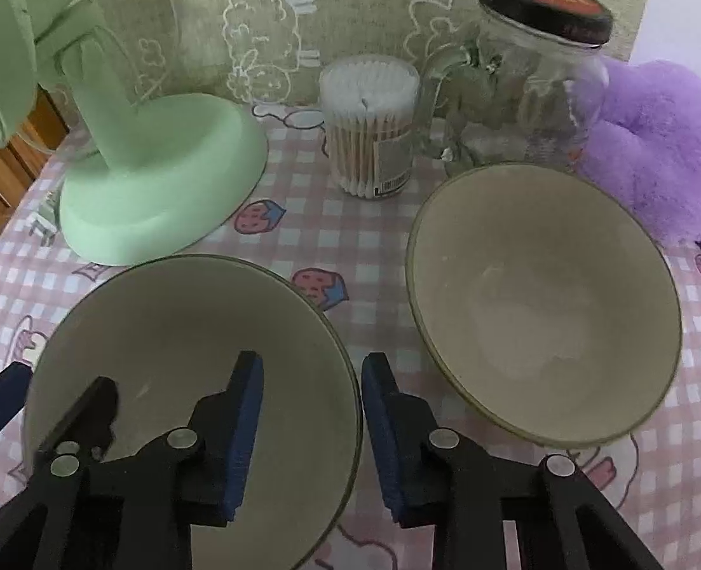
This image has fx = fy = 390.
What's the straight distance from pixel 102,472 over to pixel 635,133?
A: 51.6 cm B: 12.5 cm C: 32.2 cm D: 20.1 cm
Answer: C
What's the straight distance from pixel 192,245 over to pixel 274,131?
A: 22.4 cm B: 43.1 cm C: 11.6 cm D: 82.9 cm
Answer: C
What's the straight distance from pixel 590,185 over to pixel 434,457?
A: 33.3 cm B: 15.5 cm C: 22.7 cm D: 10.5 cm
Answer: B
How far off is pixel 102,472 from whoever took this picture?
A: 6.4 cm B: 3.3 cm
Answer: A
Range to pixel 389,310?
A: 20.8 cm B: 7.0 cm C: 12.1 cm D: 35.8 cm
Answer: A
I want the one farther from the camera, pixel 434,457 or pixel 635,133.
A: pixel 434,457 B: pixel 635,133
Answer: B
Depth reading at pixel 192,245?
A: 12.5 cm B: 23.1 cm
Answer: B
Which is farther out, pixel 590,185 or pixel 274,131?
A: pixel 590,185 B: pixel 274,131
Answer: B
